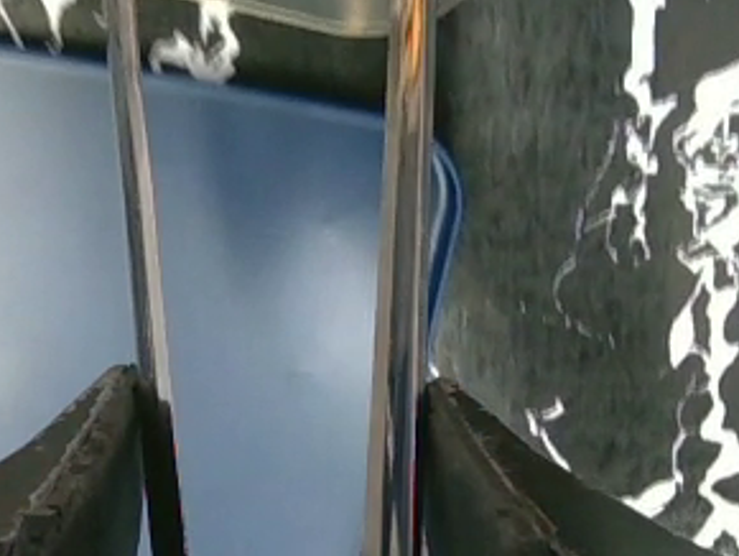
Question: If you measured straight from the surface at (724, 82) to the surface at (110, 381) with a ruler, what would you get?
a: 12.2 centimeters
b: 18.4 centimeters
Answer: b: 18.4 centimeters

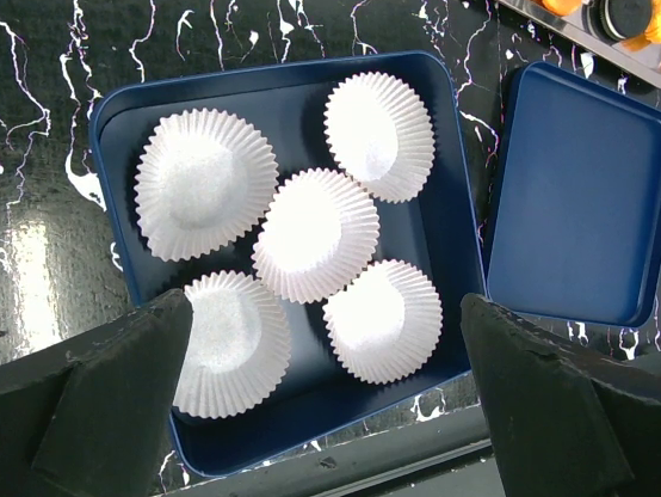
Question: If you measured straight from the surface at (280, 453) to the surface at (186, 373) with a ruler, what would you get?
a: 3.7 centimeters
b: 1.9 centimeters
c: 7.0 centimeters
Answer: c: 7.0 centimeters

